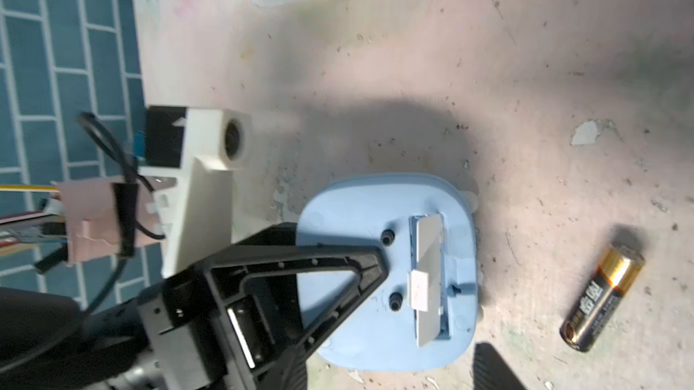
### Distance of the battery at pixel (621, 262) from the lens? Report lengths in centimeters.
Its depth is about 14.0 centimeters.

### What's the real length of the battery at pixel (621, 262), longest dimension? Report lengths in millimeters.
It's 50 millimeters long.

